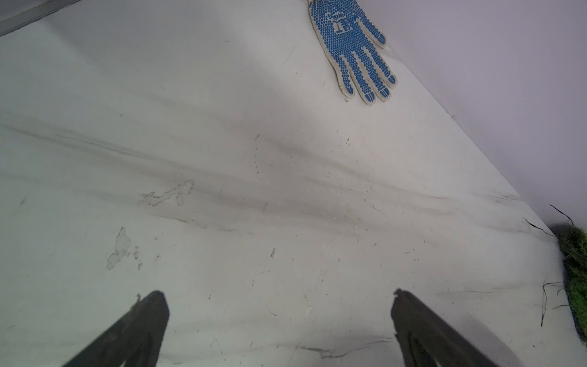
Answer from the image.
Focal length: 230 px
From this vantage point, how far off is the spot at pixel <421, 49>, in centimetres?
42.2

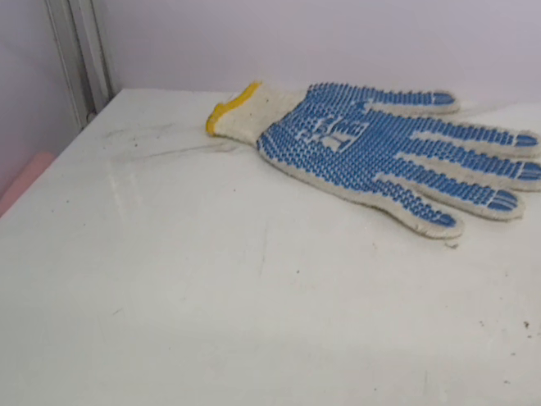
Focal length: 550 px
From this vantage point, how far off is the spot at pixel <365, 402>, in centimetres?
21.6

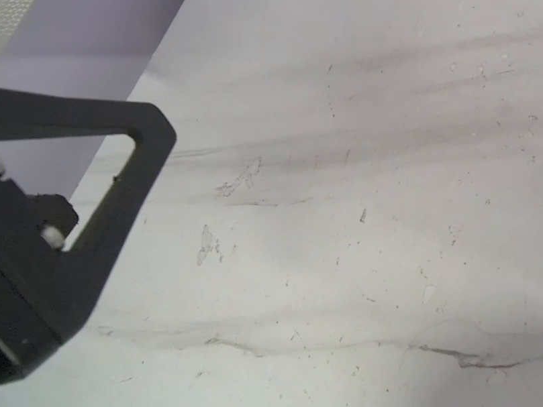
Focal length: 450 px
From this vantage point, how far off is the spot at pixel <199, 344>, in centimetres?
33.8

